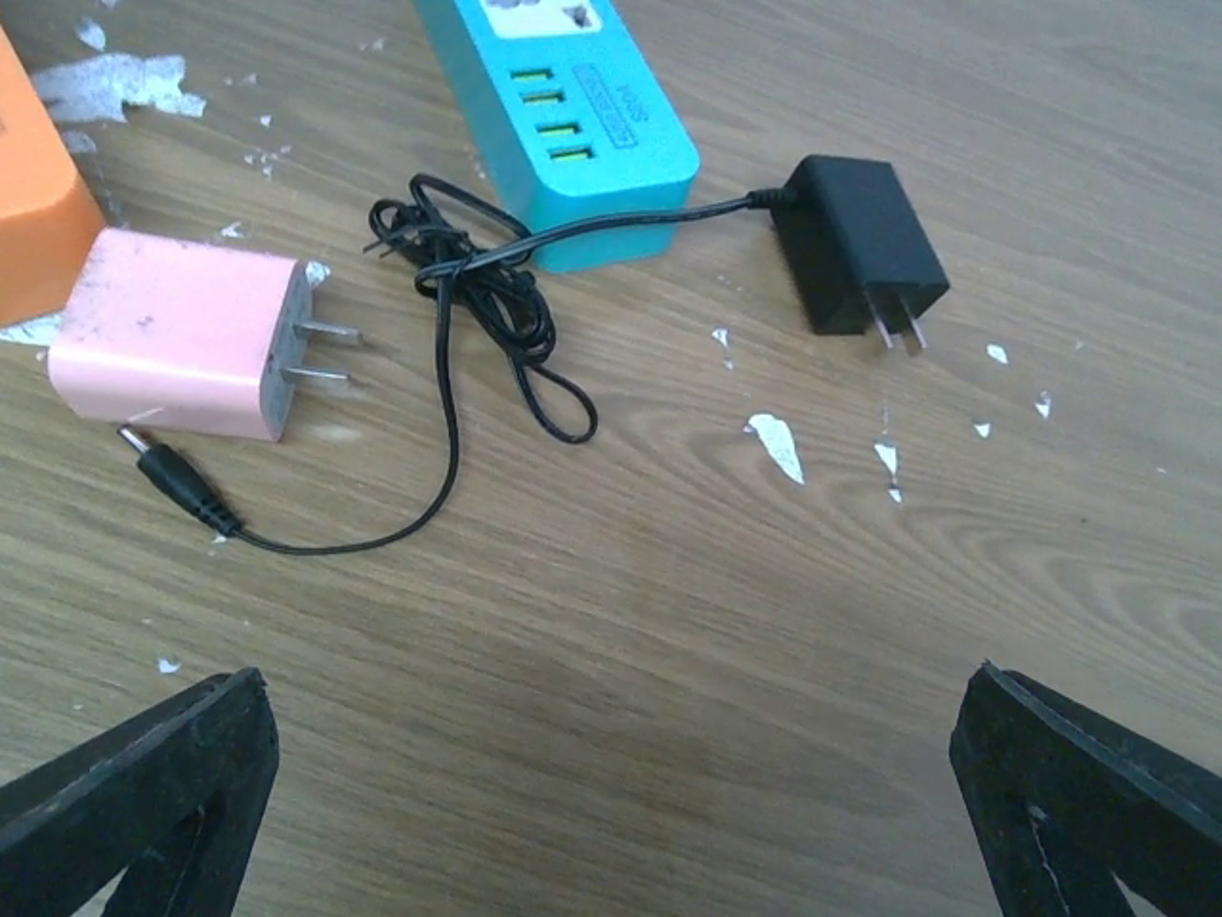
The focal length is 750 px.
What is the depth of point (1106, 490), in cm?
22.9
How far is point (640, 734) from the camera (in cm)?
16.9
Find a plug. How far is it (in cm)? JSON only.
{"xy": [863, 247], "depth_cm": 21.3}
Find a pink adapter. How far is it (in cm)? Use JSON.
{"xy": [182, 362], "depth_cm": 15.6}
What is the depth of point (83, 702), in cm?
14.9
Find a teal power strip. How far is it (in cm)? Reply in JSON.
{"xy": [564, 98], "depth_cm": 20.9}
